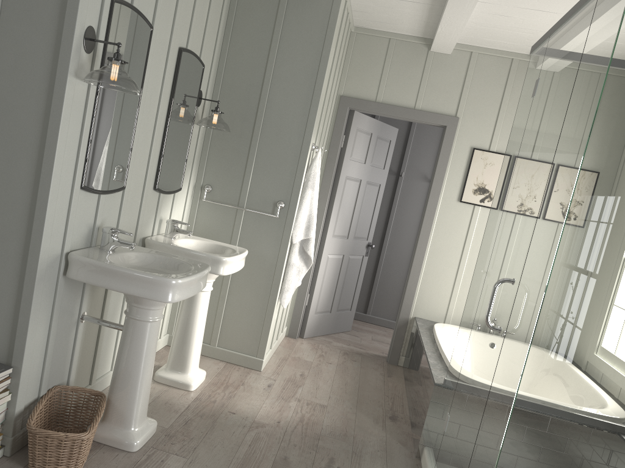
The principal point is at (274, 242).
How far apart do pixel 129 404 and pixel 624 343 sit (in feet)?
6.79

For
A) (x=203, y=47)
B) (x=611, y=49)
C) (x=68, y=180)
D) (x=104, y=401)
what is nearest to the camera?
(x=611, y=49)

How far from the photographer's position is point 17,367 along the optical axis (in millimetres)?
2284

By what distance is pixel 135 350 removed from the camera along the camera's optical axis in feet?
8.42

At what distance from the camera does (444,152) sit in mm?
4524

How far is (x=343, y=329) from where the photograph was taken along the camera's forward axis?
17.9 feet

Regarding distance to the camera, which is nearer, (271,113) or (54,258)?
(54,258)

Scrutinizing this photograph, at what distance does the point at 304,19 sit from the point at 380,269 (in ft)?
10.2

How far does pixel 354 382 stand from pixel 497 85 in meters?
2.67

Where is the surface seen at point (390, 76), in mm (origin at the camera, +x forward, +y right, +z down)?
(4574, 987, -1410)

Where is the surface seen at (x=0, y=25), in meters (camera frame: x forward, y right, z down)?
(2.17, -1.10, -0.87)

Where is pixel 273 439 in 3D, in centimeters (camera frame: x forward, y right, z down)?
(298, -1, 109)

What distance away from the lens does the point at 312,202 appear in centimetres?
388

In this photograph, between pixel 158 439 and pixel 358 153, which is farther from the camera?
pixel 358 153

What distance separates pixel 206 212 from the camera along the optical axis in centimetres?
392

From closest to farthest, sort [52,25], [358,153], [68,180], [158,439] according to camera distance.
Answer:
[52,25]
[68,180]
[158,439]
[358,153]

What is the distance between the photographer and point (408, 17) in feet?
13.4

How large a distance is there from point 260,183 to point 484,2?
1.88 metres

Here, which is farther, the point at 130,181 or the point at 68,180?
the point at 130,181

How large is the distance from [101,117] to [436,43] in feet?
9.62

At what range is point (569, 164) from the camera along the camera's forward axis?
1.84 metres

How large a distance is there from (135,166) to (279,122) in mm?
1236

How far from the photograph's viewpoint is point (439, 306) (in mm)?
4663
